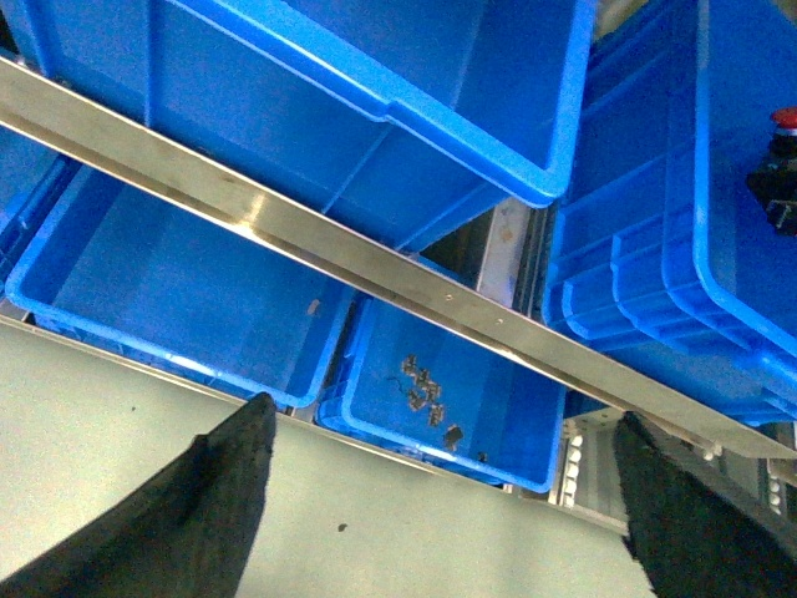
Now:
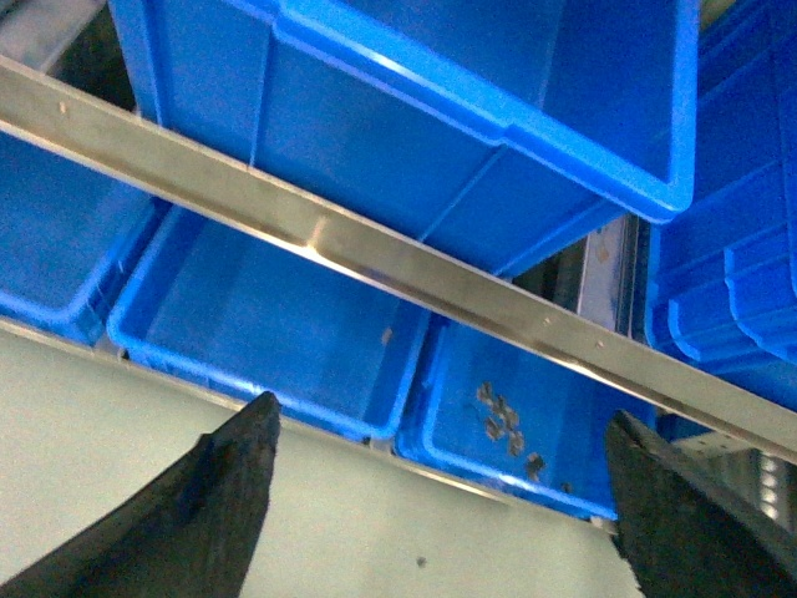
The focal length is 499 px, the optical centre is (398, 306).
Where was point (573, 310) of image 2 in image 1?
[472, 286]
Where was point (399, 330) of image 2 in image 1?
[325, 302]
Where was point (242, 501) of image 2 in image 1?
on the gripper
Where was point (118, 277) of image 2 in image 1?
[22, 235]
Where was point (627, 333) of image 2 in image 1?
[527, 311]
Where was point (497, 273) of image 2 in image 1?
[399, 248]
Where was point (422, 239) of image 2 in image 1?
[325, 211]
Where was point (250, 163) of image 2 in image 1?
[145, 121]
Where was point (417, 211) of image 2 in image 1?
[319, 182]
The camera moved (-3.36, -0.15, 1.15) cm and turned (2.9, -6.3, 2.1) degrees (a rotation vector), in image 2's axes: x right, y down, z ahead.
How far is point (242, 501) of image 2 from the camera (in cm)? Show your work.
Same point in image 1: it moves with the camera, so can't triangulate
Depth by eye ≈ 7.9 cm
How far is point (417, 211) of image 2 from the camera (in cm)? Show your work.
Same point in image 1: (319, 182)
Lens distortion: small
Corrected for the turn = (319, 182) rotated by (-2.9, 6.3, -2.1) degrees = (371, 212)
Disparity in x = 371 - 417 = -46 px
Pixels from centre = 371 - 398 = -27 px
Depth = (focal length · move right - pixels from centre · move ahead) / disparity = (499 · (-3.36) - (-27) · 1.15) / (-46) = (-1676.64 - (-31.05)) / (-46) = -1645.59 / (-46) = 35.8 cm
